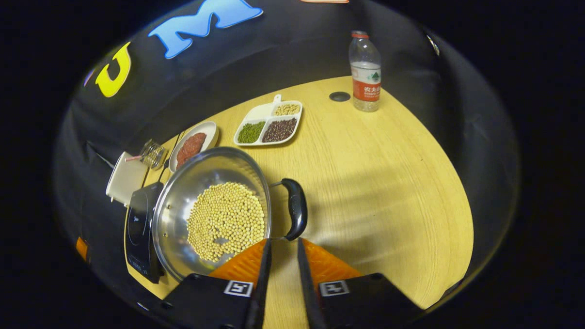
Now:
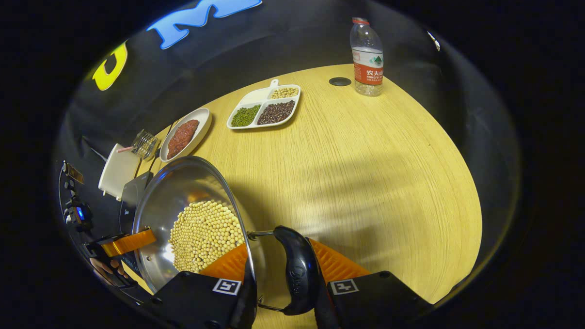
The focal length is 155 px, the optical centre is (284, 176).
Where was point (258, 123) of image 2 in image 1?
[263, 140]
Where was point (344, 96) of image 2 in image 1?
[343, 113]
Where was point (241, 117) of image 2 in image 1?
[247, 134]
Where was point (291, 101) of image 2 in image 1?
[293, 119]
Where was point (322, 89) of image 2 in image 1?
[323, 105]
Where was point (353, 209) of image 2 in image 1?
[347, 221]
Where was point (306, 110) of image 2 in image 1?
[307, 127]
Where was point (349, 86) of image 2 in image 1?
[348, 102]
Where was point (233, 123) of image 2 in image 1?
[239, 139]
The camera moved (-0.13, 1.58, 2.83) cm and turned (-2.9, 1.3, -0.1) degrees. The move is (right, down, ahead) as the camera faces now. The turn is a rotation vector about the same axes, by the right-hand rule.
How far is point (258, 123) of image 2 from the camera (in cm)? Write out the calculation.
Same point in image 1: (263, 140)
Lens distortion: too large to triangulate
Estimated depth ≈ 28.1 cm
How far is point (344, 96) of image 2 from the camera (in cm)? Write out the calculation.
Same point in image 1: (343, 113)
Lens distortion: too large to triangulate
Estimated depth ≈ 27.3 cm
